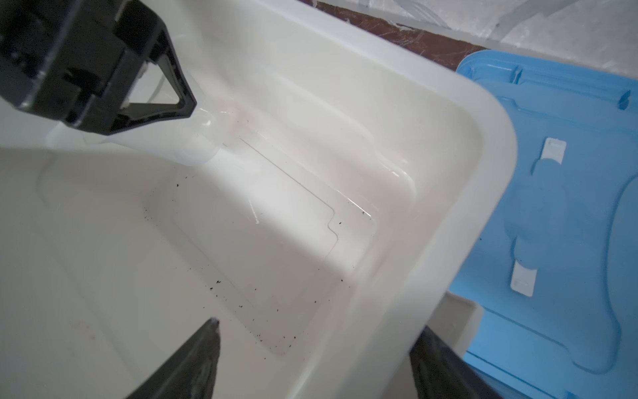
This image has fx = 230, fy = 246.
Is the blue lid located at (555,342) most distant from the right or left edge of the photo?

Left.

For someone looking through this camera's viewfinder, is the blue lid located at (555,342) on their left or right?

Right.

